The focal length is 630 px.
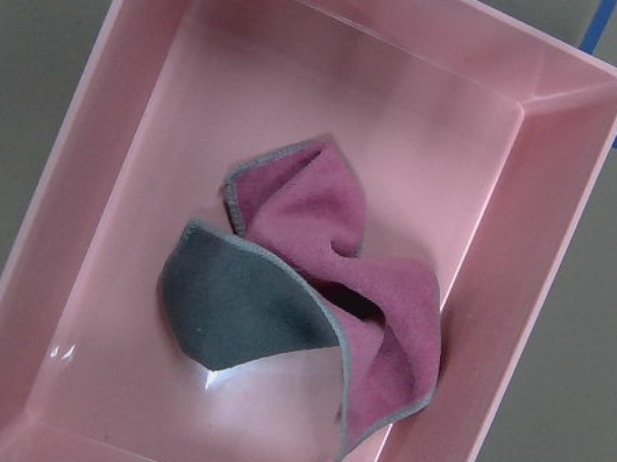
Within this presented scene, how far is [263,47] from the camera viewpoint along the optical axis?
386 mm

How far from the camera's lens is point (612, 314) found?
42.4 cm

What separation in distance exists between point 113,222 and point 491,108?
0.814 feet

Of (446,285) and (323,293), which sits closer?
(323,293)

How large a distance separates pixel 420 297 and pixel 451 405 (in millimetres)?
64

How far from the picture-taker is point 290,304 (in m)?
0.370

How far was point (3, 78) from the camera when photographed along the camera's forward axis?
379 millimetres

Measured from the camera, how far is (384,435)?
0.423 m

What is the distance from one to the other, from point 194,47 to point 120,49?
0.086m

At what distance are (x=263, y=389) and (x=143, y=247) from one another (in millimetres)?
118

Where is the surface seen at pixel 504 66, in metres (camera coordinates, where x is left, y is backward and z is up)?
(-0.112, -0.353, 0.094)

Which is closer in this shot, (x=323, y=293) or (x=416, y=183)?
(x=323, y=293)

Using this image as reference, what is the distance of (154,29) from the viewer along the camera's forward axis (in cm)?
33.8

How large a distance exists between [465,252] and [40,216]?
25.5 centimetres

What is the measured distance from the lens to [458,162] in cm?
40.3

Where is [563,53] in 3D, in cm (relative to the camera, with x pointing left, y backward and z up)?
(-12.7, -30.5, 8.8)

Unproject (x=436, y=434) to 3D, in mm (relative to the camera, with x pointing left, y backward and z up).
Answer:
(-74, -364, -117)

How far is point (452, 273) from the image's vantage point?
0.413m

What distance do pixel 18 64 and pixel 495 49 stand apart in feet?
0.906

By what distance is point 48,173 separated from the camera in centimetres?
28.6
